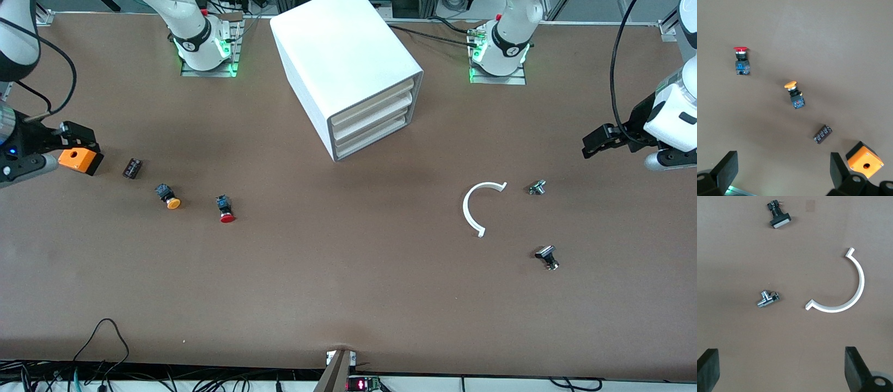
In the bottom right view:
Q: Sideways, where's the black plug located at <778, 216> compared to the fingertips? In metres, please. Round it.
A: Best guess: 0.03 metres left.
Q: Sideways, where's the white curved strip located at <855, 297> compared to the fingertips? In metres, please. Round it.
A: Best guess: 0.16 metres right.
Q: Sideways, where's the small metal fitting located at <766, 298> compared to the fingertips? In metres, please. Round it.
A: Best guess: 0.07 metres left.
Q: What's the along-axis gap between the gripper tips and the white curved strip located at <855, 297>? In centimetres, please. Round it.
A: 38 centimetres from the fingertips.
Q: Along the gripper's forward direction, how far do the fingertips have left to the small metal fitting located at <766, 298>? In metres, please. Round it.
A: About 0.38 metres.
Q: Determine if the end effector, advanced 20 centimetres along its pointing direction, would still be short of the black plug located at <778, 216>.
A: Yes
